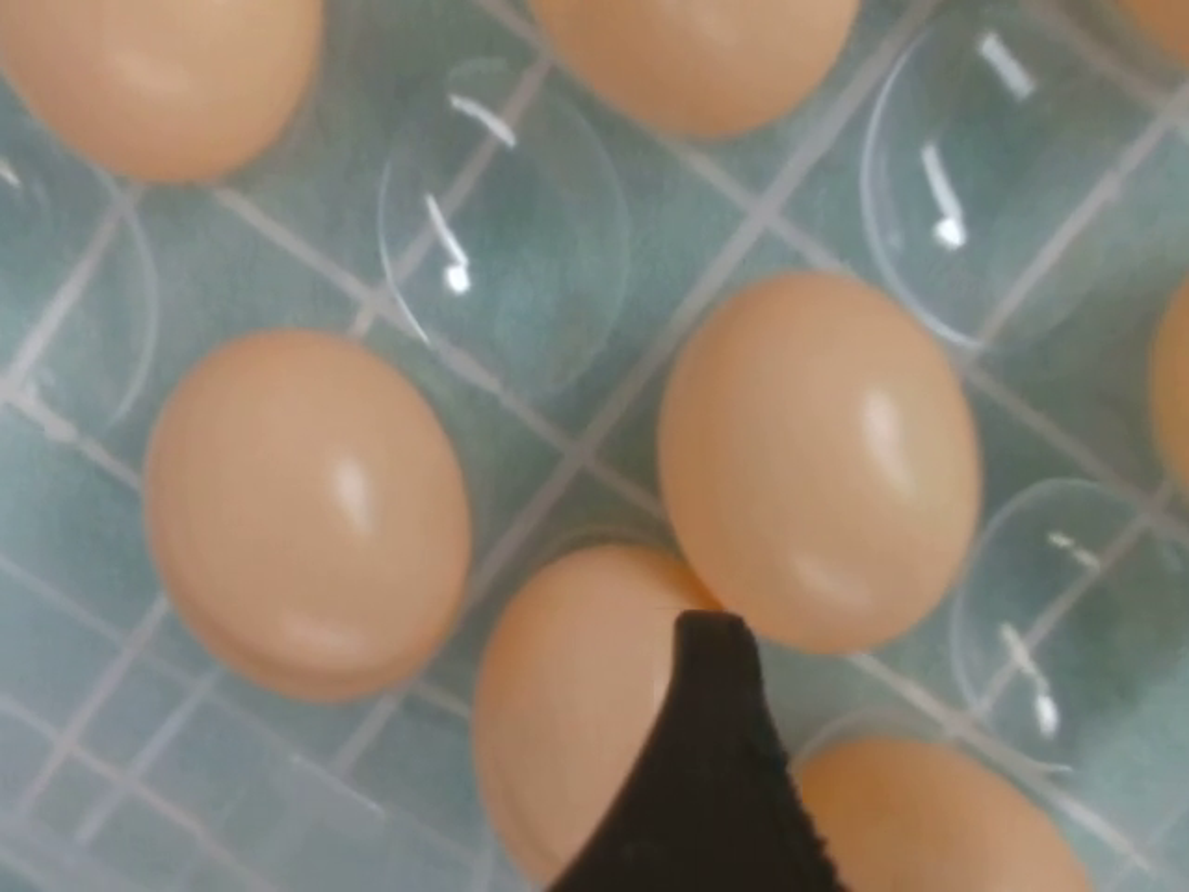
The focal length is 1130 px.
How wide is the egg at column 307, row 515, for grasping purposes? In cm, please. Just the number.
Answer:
4.1
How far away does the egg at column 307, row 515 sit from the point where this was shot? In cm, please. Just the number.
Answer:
14.4
